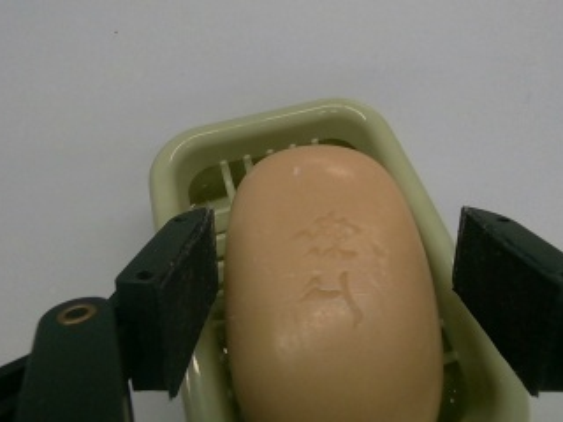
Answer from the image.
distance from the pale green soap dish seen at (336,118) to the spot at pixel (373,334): 0.09 meters
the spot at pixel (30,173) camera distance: 0.17 meters
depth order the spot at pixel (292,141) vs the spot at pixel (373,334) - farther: The spot at pixel (292,141)
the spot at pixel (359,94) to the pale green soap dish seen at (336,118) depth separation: 0.04 meters
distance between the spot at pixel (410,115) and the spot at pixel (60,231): 0.16 meters
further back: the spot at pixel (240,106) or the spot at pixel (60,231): The spot at pixel (240,106)
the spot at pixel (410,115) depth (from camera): 0.18 meters
